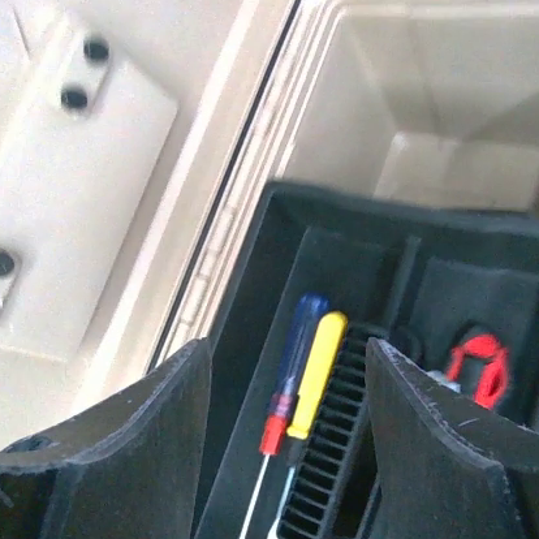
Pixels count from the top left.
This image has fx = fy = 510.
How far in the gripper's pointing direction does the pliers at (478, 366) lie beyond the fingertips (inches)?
Approximately 2.5in.

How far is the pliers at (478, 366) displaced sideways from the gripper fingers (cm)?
I'd say 10.5cm right.

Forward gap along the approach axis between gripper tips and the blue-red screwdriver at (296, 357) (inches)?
Approximately 3.9in.

